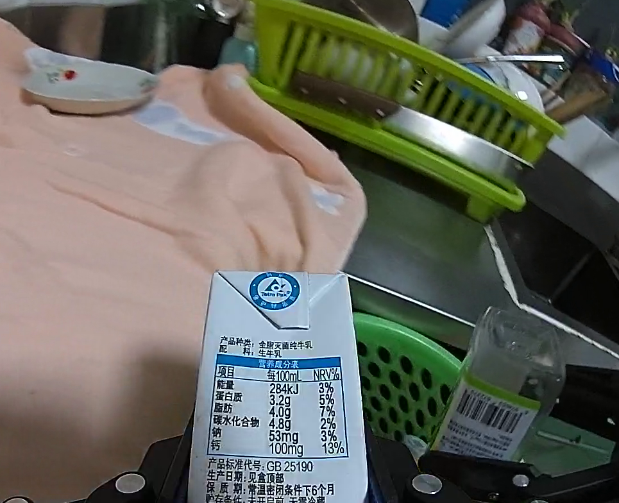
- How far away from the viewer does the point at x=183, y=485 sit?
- 6.9 centimeters
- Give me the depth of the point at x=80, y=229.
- 24.5 centimeters
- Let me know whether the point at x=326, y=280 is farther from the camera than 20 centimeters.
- nope
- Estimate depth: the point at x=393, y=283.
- 33.4 centimeters
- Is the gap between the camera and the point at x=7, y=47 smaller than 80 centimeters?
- yep
